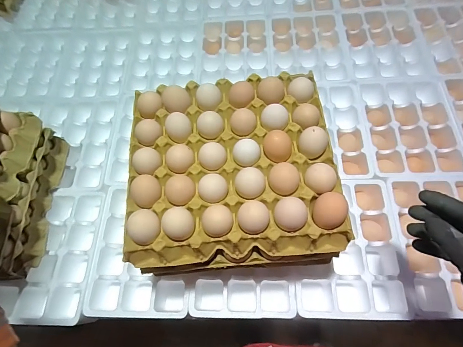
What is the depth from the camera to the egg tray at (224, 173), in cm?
39.4
